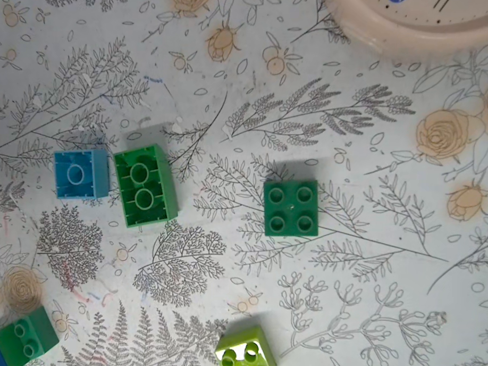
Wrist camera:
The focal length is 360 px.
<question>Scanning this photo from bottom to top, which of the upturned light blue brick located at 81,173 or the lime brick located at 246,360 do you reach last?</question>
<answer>the upturned light blue brick</answer>
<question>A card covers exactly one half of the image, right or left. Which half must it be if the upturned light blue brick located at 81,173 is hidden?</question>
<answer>left</answer>
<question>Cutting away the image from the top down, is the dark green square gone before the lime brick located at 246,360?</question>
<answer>yes</answer>
